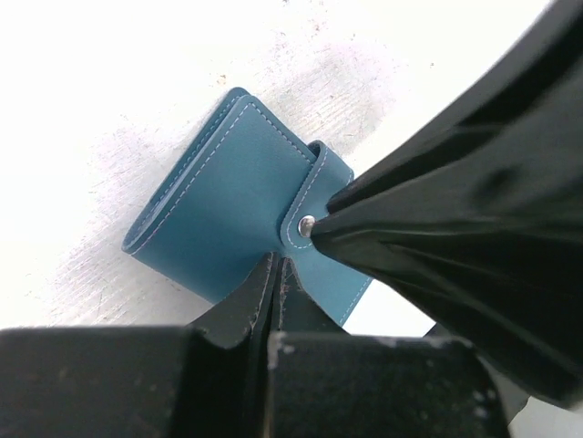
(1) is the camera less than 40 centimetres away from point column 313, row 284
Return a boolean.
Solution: true
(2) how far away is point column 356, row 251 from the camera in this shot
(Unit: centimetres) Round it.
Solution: 11
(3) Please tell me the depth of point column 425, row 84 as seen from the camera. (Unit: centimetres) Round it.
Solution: 19
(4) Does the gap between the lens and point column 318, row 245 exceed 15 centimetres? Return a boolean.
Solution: false
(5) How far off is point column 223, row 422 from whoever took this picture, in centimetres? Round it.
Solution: 5
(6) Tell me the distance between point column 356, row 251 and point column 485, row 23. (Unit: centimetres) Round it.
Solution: 18
